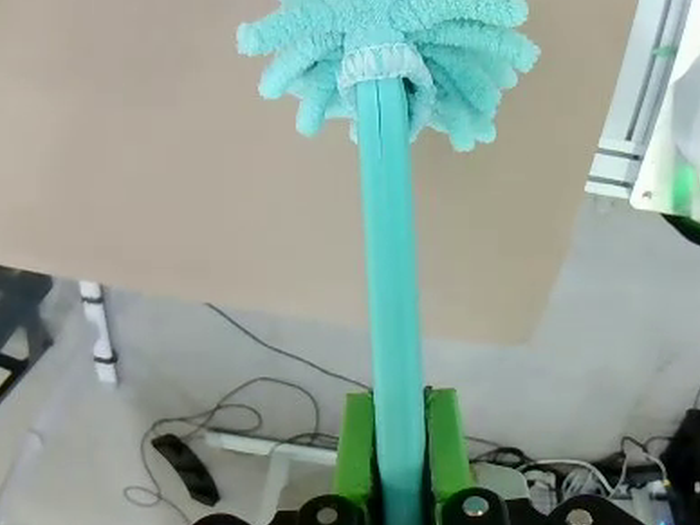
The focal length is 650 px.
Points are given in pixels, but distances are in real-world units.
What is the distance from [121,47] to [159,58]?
2.9 centimetres

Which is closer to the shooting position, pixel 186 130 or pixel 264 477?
pixel 186 130

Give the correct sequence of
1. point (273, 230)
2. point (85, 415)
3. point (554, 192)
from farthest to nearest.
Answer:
point (85, 415)
point (273, 230)
point (554, 192)

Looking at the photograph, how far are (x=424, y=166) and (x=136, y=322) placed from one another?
4.828 ft

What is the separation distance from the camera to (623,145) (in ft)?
1.856

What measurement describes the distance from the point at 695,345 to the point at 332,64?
172.6 cm

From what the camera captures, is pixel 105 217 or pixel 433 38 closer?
pixel 433 38

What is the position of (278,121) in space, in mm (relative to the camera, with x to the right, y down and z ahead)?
(-49, -96, 442)

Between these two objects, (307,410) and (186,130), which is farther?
(307,410)

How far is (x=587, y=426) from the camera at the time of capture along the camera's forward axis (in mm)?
1772

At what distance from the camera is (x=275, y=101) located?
43.3 centimetres

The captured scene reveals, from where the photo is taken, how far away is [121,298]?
1.714 m

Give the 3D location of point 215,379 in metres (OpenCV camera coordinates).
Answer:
(-0.386, 0.338, 1.842)

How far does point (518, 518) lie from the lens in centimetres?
10.7

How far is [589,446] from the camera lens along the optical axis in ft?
5.989

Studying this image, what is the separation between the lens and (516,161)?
44.1 cm

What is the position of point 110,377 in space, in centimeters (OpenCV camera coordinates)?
(-71.5, 34.8, 185.8)

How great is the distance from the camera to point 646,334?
1.563 meters

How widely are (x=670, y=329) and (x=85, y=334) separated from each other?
1618mm

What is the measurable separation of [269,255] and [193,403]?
153.0 centimetres

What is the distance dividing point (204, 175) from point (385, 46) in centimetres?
37.3

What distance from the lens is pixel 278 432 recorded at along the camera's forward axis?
194.1 centimetres

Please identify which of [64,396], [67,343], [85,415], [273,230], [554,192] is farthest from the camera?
[85,415]
